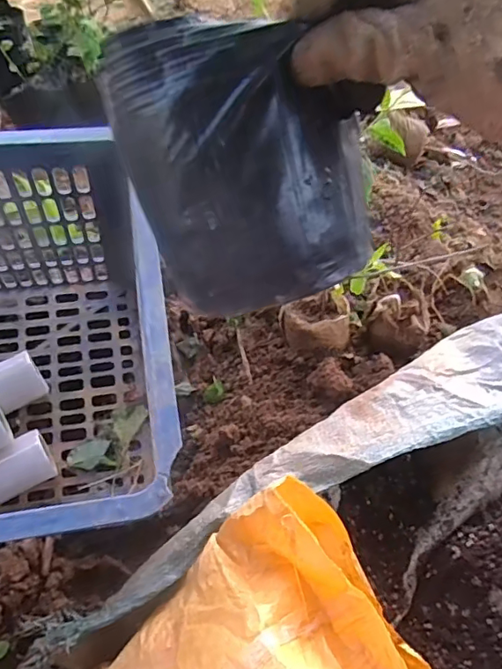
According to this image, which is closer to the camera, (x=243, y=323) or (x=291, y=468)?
(x=291, y=468)

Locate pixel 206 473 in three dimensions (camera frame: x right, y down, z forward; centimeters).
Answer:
(-5.3, 16.5, 61.8)

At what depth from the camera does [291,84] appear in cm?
21.3

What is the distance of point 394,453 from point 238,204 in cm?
38.4

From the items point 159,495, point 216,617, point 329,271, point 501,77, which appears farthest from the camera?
point 216,617

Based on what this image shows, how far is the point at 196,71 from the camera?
0.682 ft

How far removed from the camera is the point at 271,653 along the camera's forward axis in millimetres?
376

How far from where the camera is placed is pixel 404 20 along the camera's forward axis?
7.41 inches

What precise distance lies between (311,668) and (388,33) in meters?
0.40

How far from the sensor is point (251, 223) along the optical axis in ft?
0.75

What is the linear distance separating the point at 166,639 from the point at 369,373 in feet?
1.21

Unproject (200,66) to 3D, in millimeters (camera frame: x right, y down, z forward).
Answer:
(-20, -107, 207)

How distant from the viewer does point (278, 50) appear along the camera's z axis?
0.21 meters

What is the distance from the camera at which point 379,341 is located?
70.6 centimetres

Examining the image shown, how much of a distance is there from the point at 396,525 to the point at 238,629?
0.804 feet

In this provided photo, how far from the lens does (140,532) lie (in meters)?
0.59

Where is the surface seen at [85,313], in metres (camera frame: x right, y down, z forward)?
(-0.213, -0.027, 0.669)

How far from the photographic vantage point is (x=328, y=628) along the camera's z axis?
0.42 m

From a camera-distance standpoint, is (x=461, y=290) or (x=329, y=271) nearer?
(x=329, y=271)

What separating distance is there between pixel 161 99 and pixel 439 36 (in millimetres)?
109

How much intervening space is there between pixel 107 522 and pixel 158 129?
0.25m

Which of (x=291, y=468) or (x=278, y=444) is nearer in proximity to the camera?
(x=291, y=468)

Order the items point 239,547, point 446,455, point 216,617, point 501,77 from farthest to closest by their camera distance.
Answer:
point 446,455 → point 239,547 → point 216,617 → point 501,77
